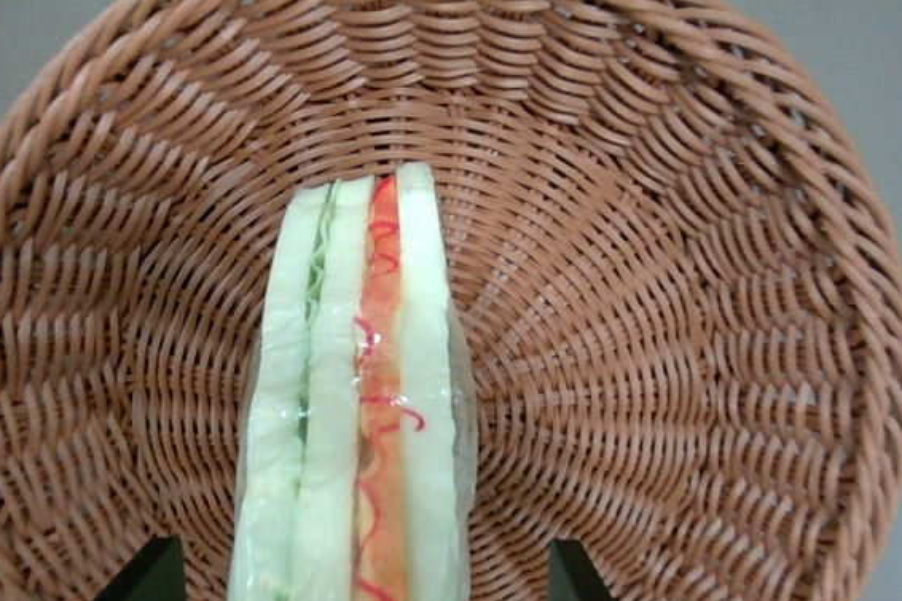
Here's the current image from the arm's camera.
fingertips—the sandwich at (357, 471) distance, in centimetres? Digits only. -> 3.6
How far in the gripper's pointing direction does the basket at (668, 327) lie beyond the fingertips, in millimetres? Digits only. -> 61
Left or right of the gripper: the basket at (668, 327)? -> right
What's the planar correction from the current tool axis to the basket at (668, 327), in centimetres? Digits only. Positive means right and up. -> 10.0, 5.1
